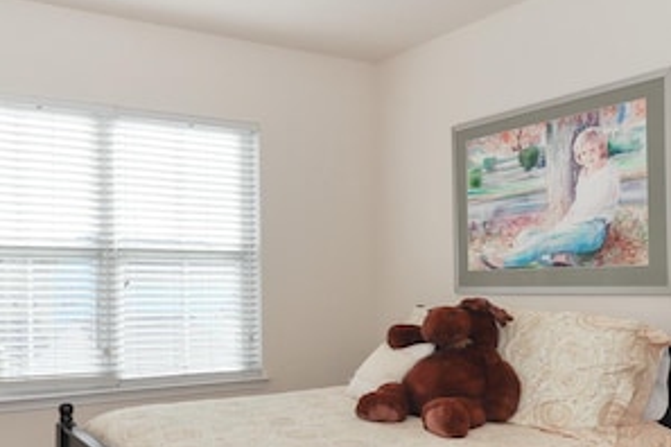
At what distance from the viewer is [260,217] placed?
4.10 metres

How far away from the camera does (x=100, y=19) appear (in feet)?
11.8

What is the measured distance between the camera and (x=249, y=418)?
9.05 feet

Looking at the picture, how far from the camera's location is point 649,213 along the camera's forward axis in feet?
10.8

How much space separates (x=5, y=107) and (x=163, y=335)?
1.43m

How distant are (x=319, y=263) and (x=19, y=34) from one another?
2129mm

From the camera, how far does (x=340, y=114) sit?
179 inches

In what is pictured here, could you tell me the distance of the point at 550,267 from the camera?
3617 millimetres

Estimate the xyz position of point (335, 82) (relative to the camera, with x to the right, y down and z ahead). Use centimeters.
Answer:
(-3, -87, 454)

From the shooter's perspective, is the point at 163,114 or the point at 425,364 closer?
the point at 425,364

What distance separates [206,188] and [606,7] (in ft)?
6.93

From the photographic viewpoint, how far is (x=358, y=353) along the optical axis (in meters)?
4.47

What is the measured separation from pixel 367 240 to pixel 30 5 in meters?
2.41

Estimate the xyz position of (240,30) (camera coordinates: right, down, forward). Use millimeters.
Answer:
(-549, -1068, 3962)

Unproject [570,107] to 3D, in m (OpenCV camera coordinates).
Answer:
(1.07, -0.53, 3.59)

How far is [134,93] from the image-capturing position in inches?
145

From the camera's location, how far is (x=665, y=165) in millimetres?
3234

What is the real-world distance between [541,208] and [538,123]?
421 millimetres

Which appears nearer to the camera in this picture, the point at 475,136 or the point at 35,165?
the point at 35,165

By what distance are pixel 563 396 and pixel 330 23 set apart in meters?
2.28
